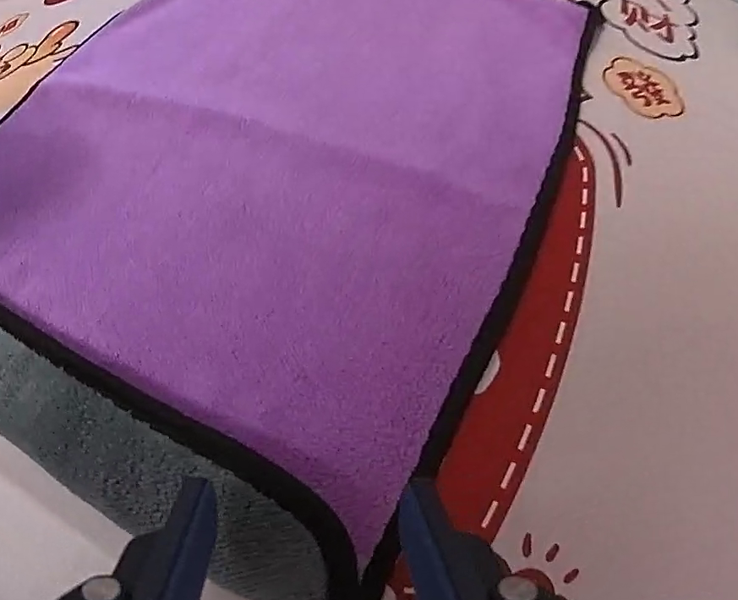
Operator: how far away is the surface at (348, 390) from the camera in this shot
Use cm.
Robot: 15.8 cm
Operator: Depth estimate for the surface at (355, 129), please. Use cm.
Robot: 21.4 cm
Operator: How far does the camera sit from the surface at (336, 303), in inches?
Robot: 6.8 in
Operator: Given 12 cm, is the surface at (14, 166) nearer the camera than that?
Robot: No
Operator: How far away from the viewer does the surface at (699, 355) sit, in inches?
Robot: 6.6 in
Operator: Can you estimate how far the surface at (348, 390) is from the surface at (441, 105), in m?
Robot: 0.138 m
